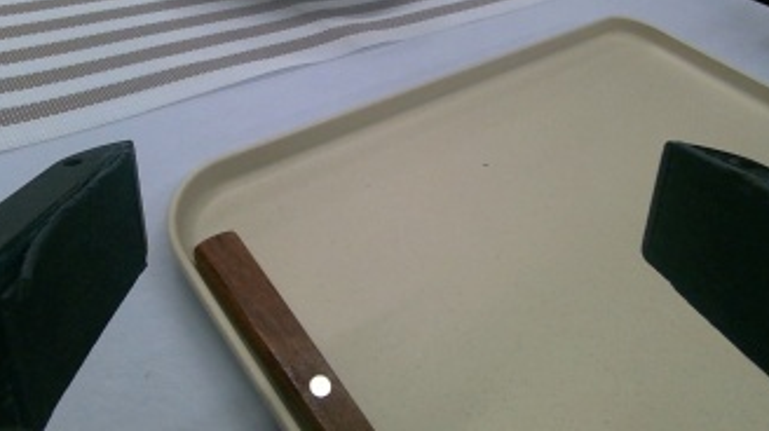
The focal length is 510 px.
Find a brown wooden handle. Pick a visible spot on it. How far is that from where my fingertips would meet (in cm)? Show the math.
Where the fingertips would meet: at (385, 159), depth: about 11.2 cm
Brown wooden handle: at (294, 361), depth: about 14.4 cm
Ahead = object depth - fingertip depth = 14.4 - 11.2 = 3.2 cm
Right of the fingertips: about -2.3 cm
Down from the fingertips: about 5.8 cm
Straight-line distance = sqrt(ahead^2 + right^2 + down^2) = sqrt(3.2^2 + (-2.3)^2 + 5.8^2) = 7.0 cm
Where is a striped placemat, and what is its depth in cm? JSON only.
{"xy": [99, 22], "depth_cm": 27.7}
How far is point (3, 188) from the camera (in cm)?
18.7
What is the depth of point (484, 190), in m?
0.23
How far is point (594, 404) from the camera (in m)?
0.17
